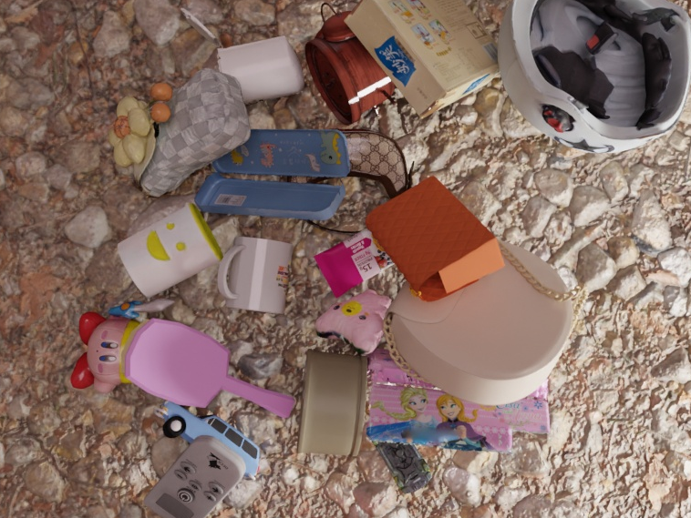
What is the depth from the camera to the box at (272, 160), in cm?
105.2
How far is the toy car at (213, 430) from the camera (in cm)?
105.2
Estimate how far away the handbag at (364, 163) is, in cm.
110.3
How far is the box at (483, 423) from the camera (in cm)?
104.1
